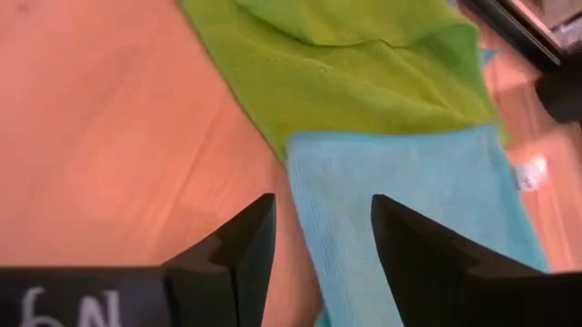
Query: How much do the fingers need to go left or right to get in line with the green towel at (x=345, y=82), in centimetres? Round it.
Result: Right 3 centimetres.
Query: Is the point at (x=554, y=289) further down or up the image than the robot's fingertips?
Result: Down.
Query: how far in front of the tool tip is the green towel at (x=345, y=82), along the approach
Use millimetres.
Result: Roughly 120 millimetres.
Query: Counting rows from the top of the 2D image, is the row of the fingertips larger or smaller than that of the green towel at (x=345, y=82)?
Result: Larger.
